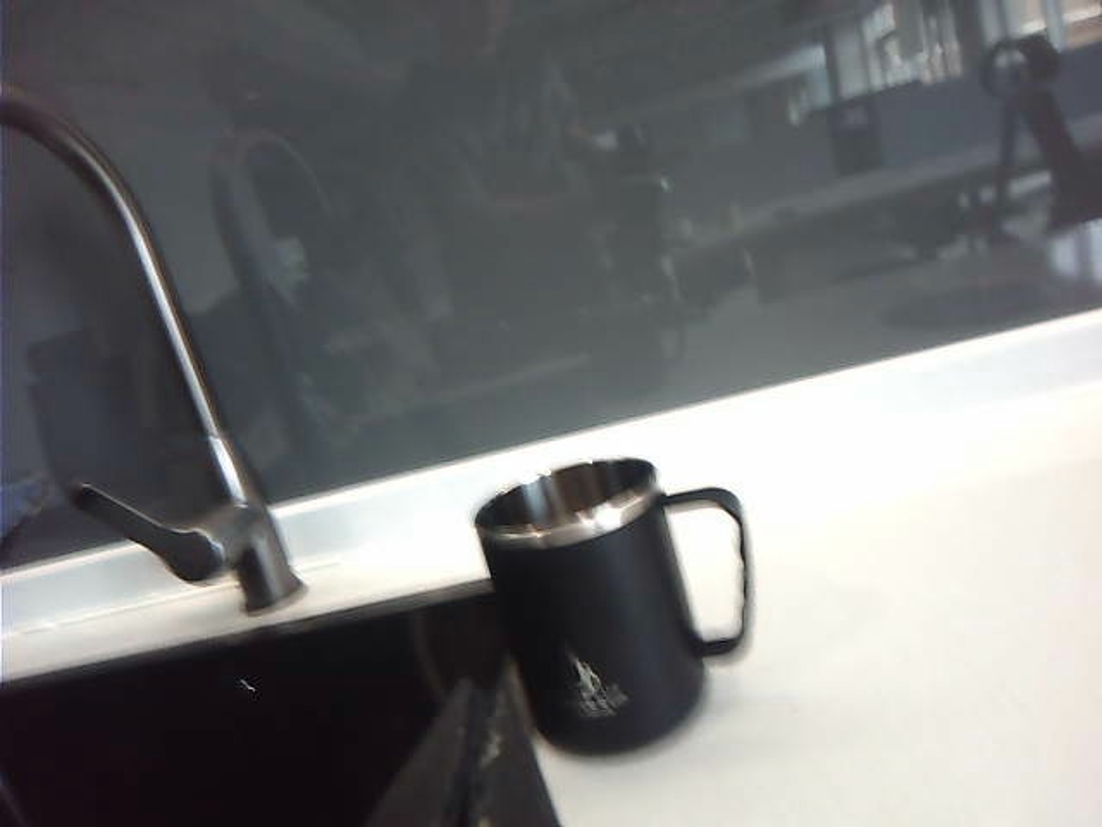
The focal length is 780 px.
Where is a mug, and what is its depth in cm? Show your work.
Location: (610, 653)
Opposite edges: (593, 461), (667, 730)
Apparent size = sqrt((667 - 593)^2 + (730 - 461)^2) = 279 px
Actual size ≈ 12.1 cm
Distance from the camera = focal length * actual size / apparent size = 780 * 12.1 / 279 = 33.8 cm
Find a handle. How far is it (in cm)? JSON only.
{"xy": [706, 498], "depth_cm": 32.8}
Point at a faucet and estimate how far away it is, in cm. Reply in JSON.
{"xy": [235, 538], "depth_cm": 57.1}
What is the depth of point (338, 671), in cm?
51.4
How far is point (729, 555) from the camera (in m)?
0.48
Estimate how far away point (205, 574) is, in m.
0.55
